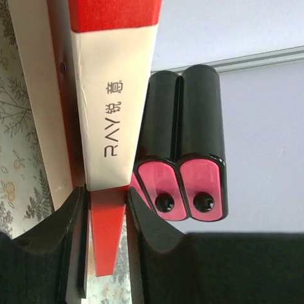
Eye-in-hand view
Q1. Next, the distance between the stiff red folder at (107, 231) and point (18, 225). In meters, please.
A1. ~0.127 m.

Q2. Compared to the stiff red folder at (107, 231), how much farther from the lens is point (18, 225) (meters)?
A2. ~0.078 m.

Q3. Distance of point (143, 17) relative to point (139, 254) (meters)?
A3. ~0.068 m.

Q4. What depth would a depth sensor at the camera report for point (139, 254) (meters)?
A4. ~0.086 m.

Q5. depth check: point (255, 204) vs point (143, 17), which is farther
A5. Point (255, 204).

